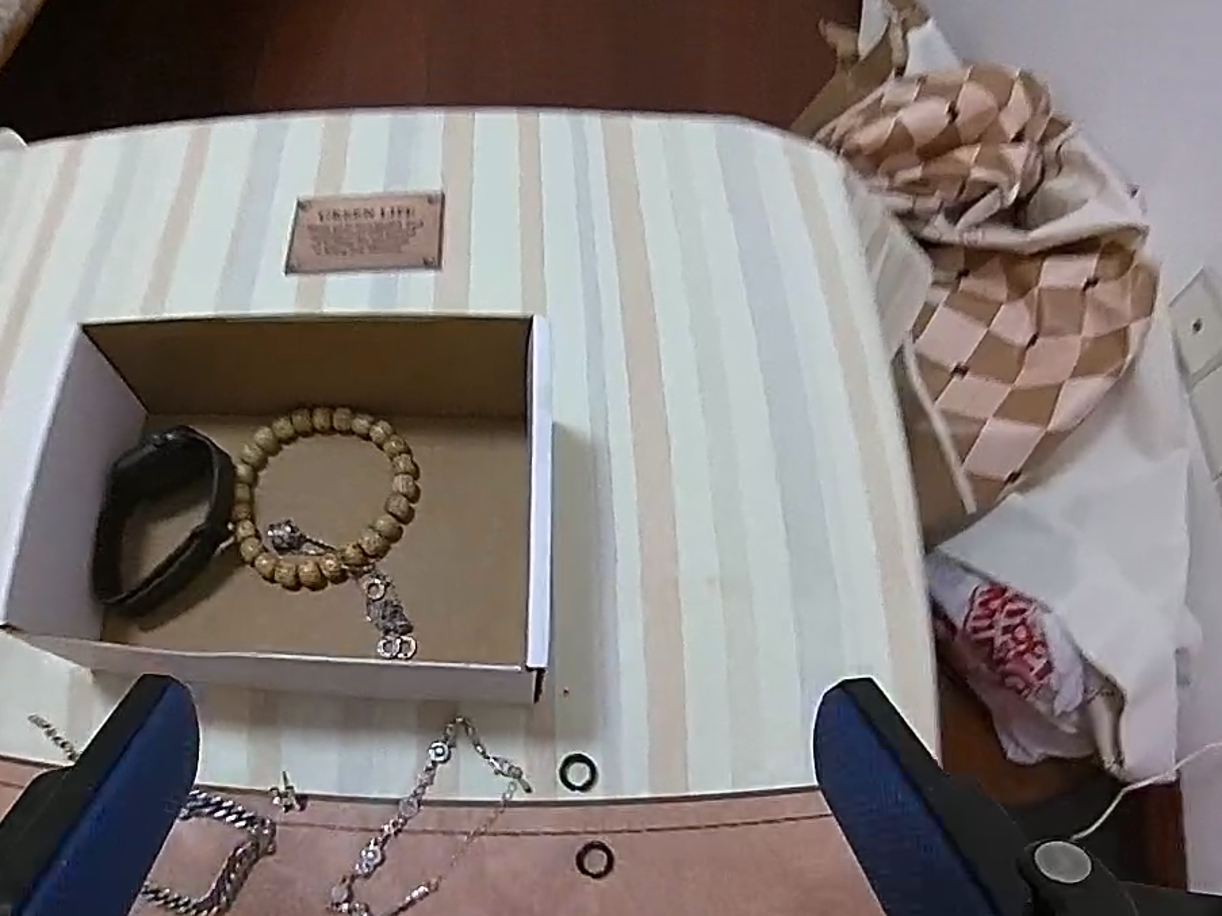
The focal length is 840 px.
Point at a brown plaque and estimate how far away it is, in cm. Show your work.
Pixel: (370, 229)
Opposite edges: (291, 235), (443, 230)
Apparent size = sqrt((443 - 291)^2 + (235 - 230)^2) = 152 px
True size ≈ 7.4 cm
Depth = focal length * true size / apparent size = 840 * 7.4 / 152 = 40.9 cm
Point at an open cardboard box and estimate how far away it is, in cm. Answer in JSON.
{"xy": [541, 486], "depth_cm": 25.3}
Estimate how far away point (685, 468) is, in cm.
33.3
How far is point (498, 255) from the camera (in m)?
0.38
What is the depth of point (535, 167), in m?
0.40
